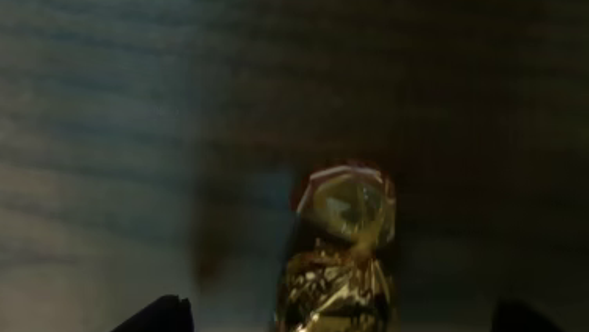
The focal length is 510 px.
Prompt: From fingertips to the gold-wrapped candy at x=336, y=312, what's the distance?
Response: About 8 millimeters from the gold-wrapped candy at x=336, y=312.

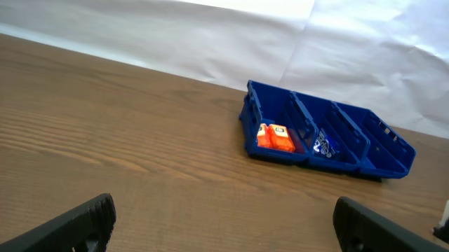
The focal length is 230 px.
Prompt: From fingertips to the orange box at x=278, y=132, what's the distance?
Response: About 339 millimeters from the orange box at x=278, y=132.

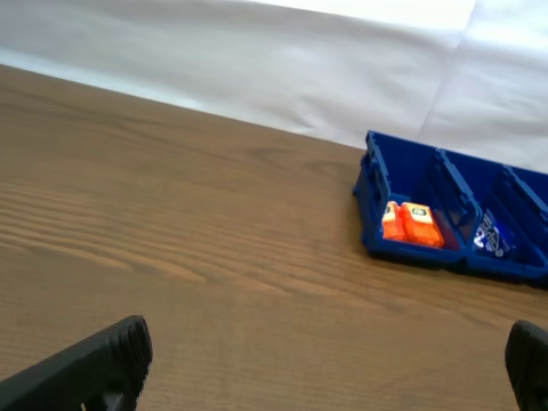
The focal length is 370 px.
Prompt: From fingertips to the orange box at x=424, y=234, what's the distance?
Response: About 323 millimeters from the orange box at x=424, y=234.

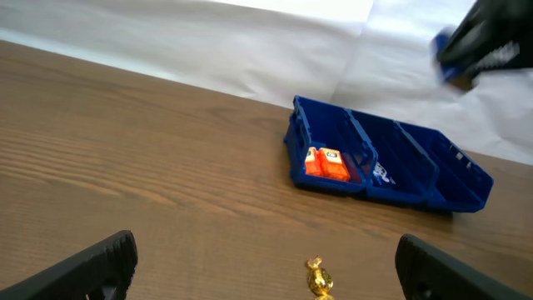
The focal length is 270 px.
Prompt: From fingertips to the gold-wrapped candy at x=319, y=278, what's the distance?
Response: About 203 millimeters from the gold-wrapped candy at x=319, y=278.

